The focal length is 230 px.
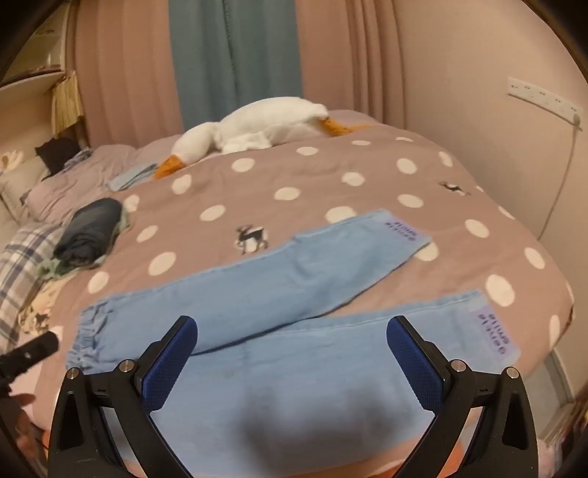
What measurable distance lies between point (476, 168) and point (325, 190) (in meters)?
0.931

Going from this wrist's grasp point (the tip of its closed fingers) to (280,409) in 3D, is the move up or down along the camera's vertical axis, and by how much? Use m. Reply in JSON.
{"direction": "down", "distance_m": 0.142}

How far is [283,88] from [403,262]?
130.2cm

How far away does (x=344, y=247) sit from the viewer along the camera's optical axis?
425 mm

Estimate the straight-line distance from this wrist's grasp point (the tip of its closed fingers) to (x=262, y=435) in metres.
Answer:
0.179

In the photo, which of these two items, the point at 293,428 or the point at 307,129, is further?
the point at 307,129

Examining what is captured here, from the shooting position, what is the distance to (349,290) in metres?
0.337

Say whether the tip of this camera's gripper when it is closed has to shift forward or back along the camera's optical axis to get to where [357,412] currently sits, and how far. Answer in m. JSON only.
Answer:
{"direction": "forward", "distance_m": 0.075}

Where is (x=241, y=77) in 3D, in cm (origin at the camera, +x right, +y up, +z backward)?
(-30.4, 104.2, -102.9)

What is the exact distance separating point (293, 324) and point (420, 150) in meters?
0.794

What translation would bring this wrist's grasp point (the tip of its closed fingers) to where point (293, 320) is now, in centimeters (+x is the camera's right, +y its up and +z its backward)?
(-0.1, -5.7, -17.5)

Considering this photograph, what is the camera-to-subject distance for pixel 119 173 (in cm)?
75.2

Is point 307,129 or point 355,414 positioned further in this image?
point 307,129

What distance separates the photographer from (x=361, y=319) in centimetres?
30.4

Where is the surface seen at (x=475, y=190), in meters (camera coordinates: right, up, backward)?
(0.652, 0.222, -0.598)

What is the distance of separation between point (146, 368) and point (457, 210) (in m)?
0.702

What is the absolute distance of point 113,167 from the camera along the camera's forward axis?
85.6cm

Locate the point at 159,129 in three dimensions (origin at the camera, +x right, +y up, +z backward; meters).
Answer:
(-0.877, 0.807, -1.141)

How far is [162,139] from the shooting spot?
3.297ft

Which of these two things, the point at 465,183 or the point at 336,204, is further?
the point at 465,183

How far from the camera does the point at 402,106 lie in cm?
124.6

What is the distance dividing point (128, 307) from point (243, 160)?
0.529 meters

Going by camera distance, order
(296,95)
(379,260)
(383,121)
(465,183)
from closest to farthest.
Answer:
1. (379,260)
2. (465,183)
3. (296,95)
4. (383,121)

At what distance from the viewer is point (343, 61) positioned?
1.058m

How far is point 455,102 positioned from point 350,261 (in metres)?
1.242

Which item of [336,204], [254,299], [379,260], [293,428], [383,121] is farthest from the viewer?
[383,121]

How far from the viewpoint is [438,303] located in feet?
1.003
